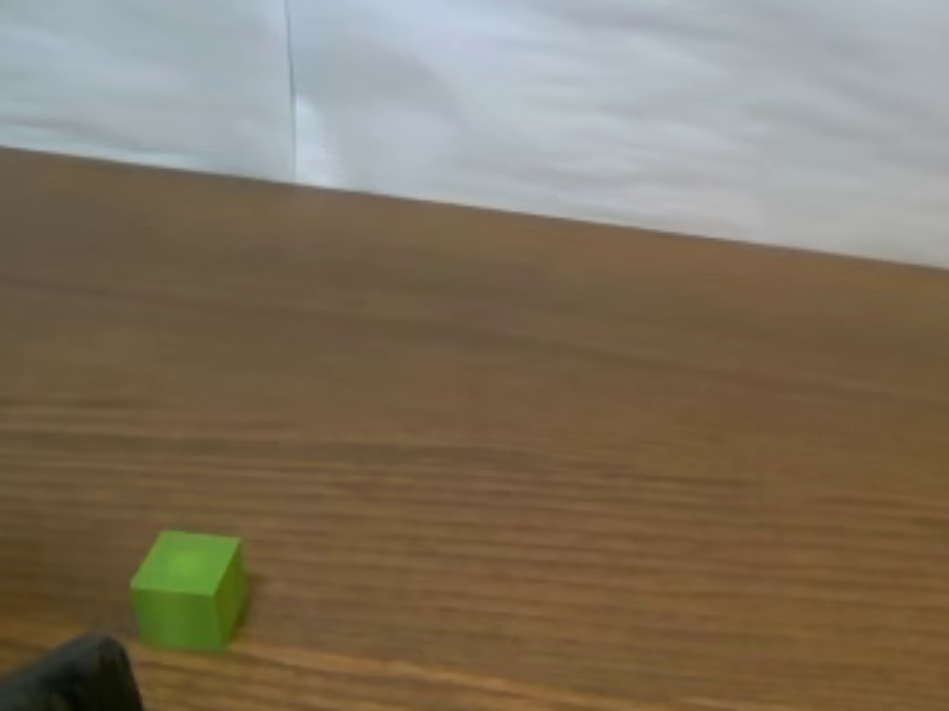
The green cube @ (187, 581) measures 0.034 m across.
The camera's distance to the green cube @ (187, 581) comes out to 0.302 m.
